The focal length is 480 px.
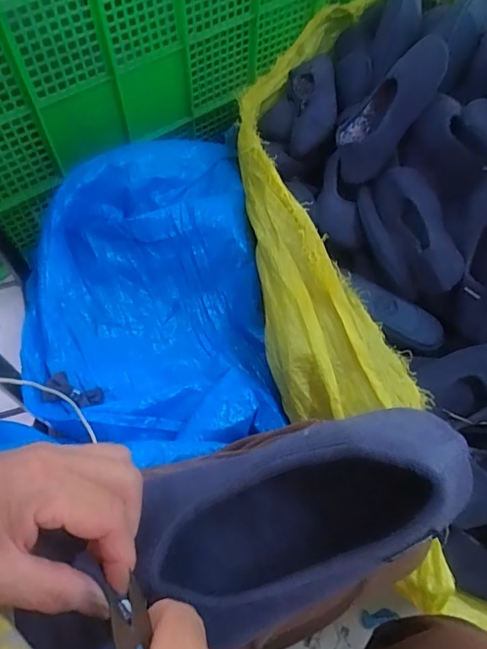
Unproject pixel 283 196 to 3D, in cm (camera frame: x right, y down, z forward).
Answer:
(5.9, -18.9, 70.5)

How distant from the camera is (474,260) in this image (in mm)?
651

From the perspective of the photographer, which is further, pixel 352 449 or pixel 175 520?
pixel 175 520

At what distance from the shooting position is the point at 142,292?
726 mm

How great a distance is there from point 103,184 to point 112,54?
256mm

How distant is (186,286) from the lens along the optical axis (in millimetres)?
734

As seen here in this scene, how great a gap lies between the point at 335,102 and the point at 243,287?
469 mm

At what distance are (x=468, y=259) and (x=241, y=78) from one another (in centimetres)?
64.4

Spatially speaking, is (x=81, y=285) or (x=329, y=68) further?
(x=329, y=68)

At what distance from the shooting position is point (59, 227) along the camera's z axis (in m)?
0.689

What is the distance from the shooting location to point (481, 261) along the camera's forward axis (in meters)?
0.649

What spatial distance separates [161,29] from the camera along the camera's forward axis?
0.831m

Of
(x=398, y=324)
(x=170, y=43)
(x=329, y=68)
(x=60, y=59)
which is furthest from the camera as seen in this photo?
(x=329, y=68)

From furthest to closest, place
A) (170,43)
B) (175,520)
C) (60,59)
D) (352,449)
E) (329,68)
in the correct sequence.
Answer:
(329,68), (170,43), (60,59), (175,520), (352,449)

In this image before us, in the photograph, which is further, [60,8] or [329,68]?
[329,68]

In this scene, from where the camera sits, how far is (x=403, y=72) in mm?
795

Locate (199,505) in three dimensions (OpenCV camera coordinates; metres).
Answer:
(-0.024, 0.100, 0.265)

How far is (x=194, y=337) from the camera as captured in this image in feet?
2.390

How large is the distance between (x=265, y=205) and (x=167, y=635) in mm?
626

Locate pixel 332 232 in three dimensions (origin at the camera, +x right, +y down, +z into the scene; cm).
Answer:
(15.1, -15.5, 81.0)

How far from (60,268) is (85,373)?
155 millimetres

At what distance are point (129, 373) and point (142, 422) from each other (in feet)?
0.419

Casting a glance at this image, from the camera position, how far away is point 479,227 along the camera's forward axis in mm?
666
